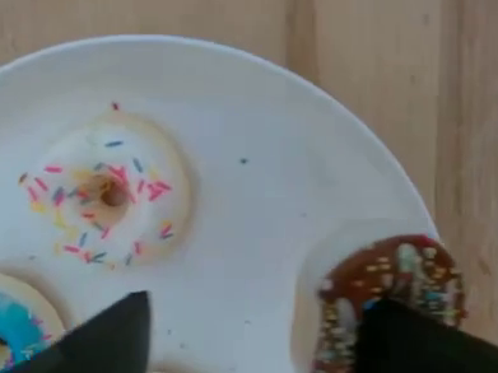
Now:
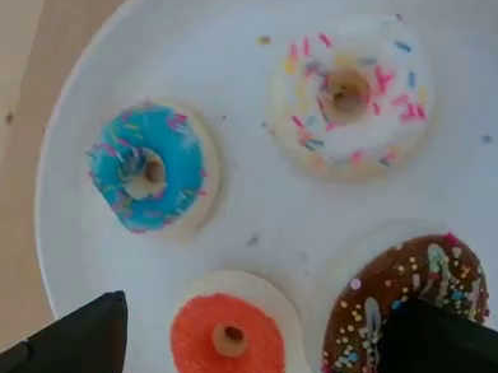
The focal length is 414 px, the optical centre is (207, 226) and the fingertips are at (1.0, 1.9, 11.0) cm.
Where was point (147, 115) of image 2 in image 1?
out of view
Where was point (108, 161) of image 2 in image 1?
out of view
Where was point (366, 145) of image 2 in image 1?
[140, 233]
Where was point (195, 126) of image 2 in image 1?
[5, 286]
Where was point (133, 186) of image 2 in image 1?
out of view
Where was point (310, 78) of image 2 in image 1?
[62, 204]
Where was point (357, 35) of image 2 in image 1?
[76, 152]
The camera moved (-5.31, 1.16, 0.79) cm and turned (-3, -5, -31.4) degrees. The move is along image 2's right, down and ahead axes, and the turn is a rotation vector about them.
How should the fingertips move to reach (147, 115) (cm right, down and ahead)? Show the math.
Match in image 1: out of view, so can't triangulate
Estimated depth ~ 13.9 cm
Right of the camera = (x - centre x) * depth / focal length = (147 - 207) * 13.9 / 414 = -2.0 cm
Down from the camera = (y - centre y) * depth / focal length = (115 - 226) * 13.9 / 414 = -3.7 cm
From the fingertips = (right, down, depth) - fingertips = (-2.0, -3.7, 13.9) - (1.0, 1.9, 11.0) = (-3.0, -5.6, 2.9) cm
Between the fingers? no
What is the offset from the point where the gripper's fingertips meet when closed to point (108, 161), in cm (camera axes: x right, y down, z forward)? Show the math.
Match in image 1: out of view, so can't triangulate
Estimated depth ~ 14.7 cm
Right of the camera = (x - centre x) * depth / focal length = (108 - 207) * 14.7 / 414 = -3.5 cm
Down from the camera = (y - centre y) * depth / focal length = (161 - 226) * 14.7 / 414 = -2.3 cm
From the fingertips = (right, down, depth) - fingertips = (-3.5, -2.3, 14.7) - (1.0, 1.9, 11.0) = (-4.5, -4.2, 3.7) cm
Between the fingers? no
